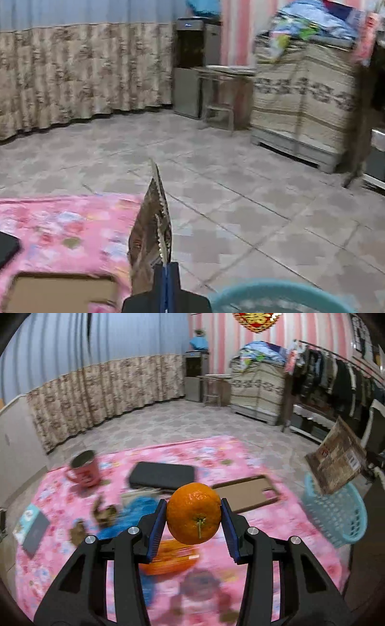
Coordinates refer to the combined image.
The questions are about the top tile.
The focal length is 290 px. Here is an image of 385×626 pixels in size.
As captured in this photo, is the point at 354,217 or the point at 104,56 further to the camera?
the point at 104,56

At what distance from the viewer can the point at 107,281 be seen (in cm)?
32.7

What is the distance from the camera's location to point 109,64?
262.8 centimetres

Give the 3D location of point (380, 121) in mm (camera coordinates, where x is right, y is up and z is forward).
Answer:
(1311, 284, 1702)

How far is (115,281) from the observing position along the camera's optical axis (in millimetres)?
327

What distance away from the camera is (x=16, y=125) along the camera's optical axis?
85.55 inches

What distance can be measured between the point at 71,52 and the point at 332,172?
2.354 metres

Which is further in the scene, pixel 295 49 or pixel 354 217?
pixel 295 49

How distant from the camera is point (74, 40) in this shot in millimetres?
2320

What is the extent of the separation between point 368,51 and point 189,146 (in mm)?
1445

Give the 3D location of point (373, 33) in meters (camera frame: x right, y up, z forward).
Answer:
(1.101, 0.777, 1.393)

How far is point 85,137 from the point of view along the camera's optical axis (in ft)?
7.398

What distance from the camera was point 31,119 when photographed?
2.270 m

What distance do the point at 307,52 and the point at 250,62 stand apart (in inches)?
37.10

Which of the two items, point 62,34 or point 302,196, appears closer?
point 302,196

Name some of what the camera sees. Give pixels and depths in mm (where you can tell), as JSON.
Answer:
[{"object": "wrapper", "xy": [151, 235]}, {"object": "table", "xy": [69, 230], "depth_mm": 417}]

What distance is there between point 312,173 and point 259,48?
0.996 m

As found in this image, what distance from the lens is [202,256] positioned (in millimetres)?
1067
